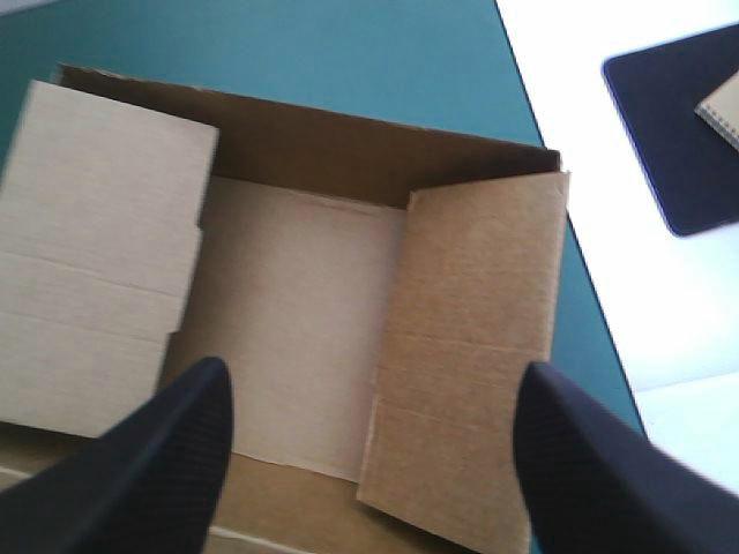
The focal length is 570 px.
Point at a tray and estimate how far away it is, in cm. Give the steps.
Location: (674, 136)
Opposite edges: (669, 43), (718, 225)
Size in the image = √((718 - 669)² + (225 - 43)²) = 188 px
True size ≈ 15.1 cm
Depth = focal length · true size / size in the image = 570 · 15.1 / 188 = 45.8 cm
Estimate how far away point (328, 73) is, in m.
0.423
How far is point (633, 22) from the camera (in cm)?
46.6
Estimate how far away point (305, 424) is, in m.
0.354
